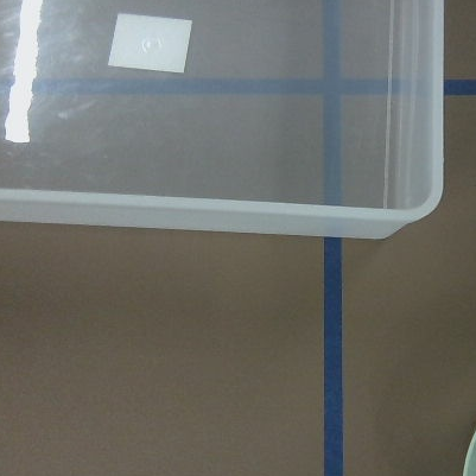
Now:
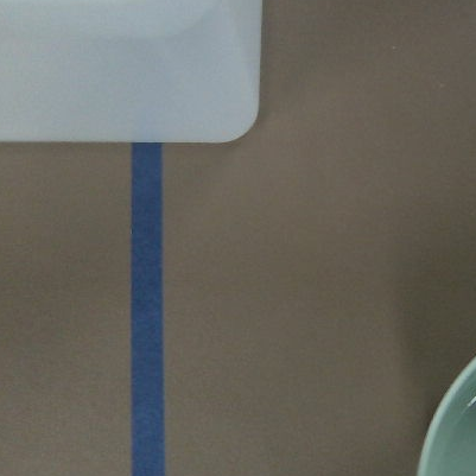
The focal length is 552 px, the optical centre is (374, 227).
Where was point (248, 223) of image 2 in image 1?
[384, 281]
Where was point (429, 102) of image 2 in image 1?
out of view
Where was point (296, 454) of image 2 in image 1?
[410, 423]
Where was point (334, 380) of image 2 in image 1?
[433, 380]
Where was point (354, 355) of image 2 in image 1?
[446, 365]
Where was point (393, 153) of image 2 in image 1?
[473, 241]
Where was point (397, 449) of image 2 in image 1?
[470, 424]
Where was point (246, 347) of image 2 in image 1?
[381, 357]
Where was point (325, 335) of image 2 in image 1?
[429, 352]
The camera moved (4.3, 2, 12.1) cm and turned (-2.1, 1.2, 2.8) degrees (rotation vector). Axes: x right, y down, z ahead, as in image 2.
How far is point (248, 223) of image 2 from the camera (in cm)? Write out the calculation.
Same point in image 1: (384, 281)
Lens distortion: small
Without the rotation = (384, 281) rotated by (2.1, -1.2, -2.8) degrees = (375, 260)
Shift in x = 375 − 248 = 127 px
Pixels from centre = 375 − 374 = 1 px
Depth = (focal length × move right − pixels from centre × move ahead) ÷ shift = (552 × 4.3 − 1 × 12.1) ÷ 127 = (2373.6 − 12.1) ÷ 127 = 2361.5 ÷ 127 = 18.6 cm
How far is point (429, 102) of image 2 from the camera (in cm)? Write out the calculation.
Same point in image 1: out of view, so can't triangulate
Depth by eye ≈ 19.7 cm
